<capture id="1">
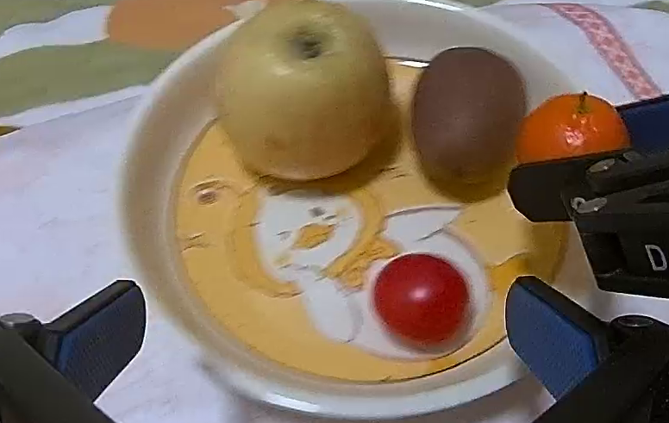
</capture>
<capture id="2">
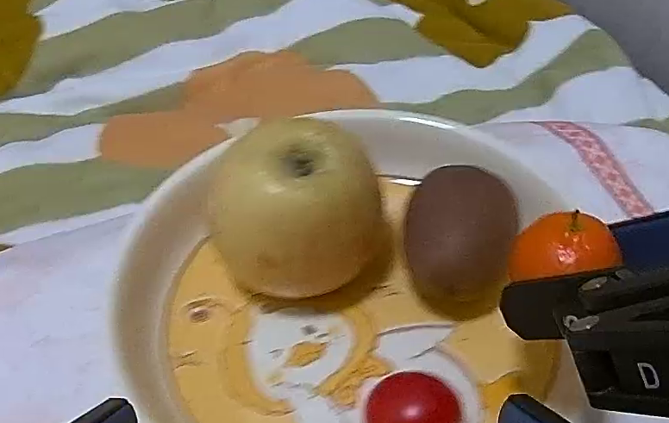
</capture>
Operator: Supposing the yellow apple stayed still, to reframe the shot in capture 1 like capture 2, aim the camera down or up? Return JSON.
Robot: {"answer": "up"}
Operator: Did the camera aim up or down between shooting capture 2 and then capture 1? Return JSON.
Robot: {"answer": "down"}
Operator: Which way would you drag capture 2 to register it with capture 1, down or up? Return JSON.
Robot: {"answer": "up"}
